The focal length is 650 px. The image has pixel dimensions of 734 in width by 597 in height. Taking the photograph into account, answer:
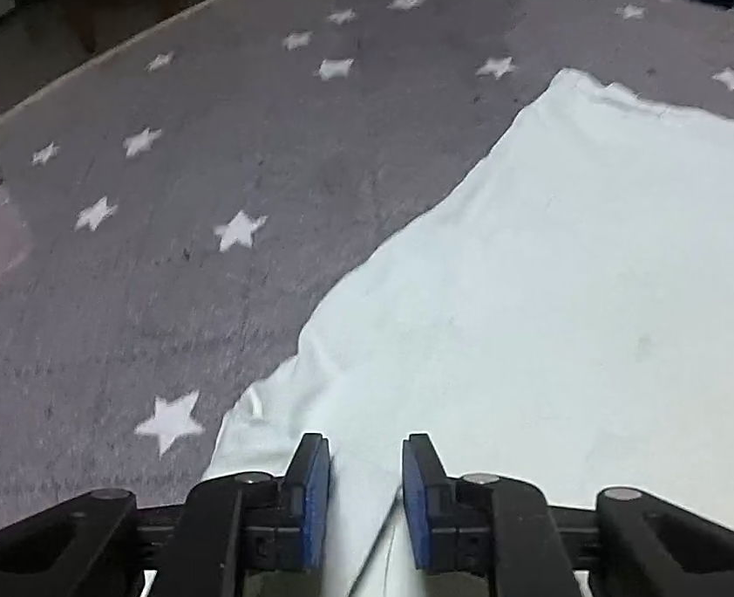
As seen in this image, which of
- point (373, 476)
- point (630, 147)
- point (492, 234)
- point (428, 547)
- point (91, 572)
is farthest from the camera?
point (630, 147)

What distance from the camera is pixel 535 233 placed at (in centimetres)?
24.2

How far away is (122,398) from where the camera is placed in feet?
0.72

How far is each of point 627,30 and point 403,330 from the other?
0.29 m

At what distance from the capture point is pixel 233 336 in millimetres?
233

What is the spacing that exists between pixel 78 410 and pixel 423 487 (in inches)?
6.23

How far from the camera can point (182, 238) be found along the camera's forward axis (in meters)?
0.28

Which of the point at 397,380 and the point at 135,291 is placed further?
the point at 135,291

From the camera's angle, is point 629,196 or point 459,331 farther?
point 629,196

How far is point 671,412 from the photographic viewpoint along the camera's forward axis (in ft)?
0.58

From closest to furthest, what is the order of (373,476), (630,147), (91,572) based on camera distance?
(91,572) → (373,476) → (630,147)

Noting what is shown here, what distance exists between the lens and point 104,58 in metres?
0.49

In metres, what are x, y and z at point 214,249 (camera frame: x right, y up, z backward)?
(-0.065, 0.021, -0.271)

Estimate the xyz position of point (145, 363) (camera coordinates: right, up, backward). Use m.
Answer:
(-0.082, -0.024, -0.229)

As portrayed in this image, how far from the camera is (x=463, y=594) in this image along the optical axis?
0.450 feet

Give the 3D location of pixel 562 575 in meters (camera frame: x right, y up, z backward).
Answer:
(0.023, -0.033, -0.070)

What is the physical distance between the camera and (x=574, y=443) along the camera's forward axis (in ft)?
0.58

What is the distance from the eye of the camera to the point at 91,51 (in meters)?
2.69

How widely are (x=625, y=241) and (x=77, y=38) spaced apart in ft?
11.11

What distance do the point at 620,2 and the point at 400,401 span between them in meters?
0.37

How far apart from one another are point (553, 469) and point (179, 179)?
23.6 centimetres

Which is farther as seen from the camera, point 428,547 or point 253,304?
point 253,304

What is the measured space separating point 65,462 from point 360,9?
0.39 m
